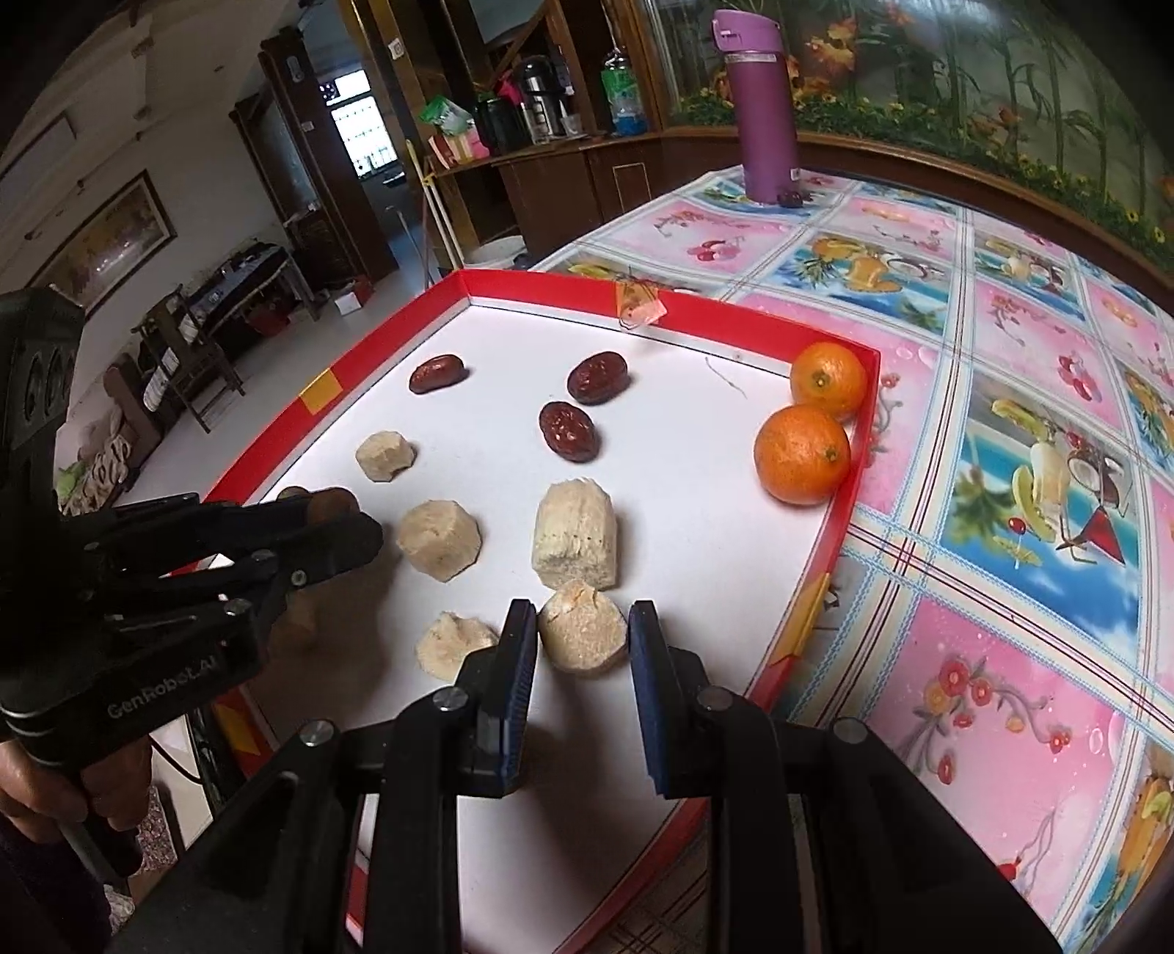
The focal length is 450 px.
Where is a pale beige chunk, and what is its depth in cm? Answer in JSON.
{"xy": [584, 635], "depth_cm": 11.4}
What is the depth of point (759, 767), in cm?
5.6
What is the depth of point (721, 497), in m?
0.153
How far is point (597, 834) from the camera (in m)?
0.094
